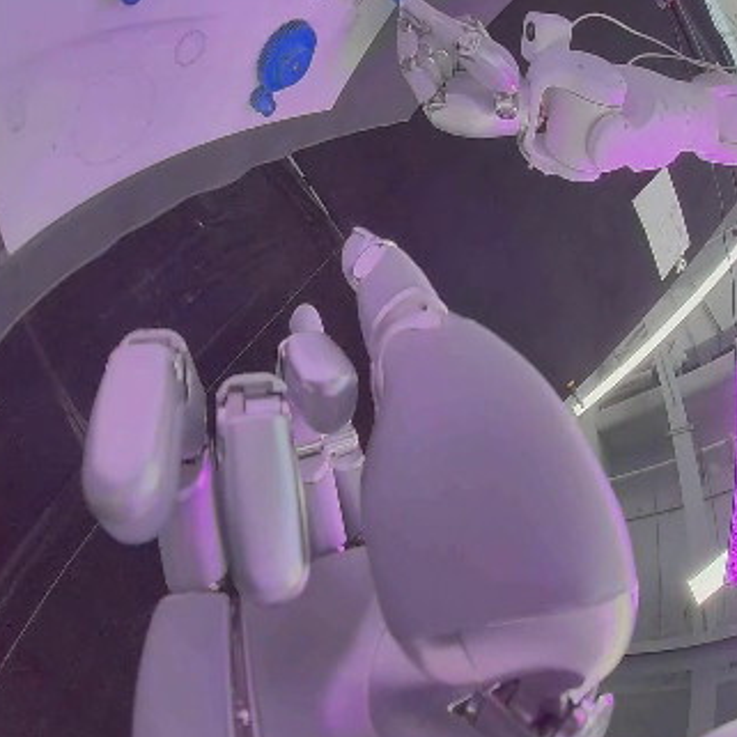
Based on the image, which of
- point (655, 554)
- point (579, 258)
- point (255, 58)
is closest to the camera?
point (255, 58)

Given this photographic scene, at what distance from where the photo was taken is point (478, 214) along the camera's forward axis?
101.2cm

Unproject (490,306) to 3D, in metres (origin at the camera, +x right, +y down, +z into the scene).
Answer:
(0.456, -0.187, 1.102)

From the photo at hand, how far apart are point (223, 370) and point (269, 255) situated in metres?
0.331

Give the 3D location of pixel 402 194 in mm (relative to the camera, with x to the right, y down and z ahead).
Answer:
(117, -502, 1043)

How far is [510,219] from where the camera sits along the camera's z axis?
0.993 m

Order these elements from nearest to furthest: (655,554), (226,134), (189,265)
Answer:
(226,134) → (189,265) → (655,554)

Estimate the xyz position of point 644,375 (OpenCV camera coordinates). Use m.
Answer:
(2.753, 0.072, 2.349)

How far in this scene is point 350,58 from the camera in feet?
1.067

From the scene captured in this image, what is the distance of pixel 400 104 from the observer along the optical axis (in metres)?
0.616

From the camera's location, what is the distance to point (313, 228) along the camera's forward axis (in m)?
1.064

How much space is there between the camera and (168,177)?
0.815 ft

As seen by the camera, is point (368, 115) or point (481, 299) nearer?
point (368, 115)

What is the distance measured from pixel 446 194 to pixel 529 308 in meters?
0.468

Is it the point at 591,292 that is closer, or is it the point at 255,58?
the point at 255,58

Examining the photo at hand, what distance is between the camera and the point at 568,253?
98.2 centimetres

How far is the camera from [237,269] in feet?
2.864

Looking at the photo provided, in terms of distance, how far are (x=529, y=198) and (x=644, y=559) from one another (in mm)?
3043

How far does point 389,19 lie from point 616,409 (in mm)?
3367

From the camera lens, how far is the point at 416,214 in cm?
105.8

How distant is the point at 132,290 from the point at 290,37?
0.708 meters

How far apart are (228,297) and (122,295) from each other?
0.297 metres

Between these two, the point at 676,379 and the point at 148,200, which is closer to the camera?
the point at 148,200
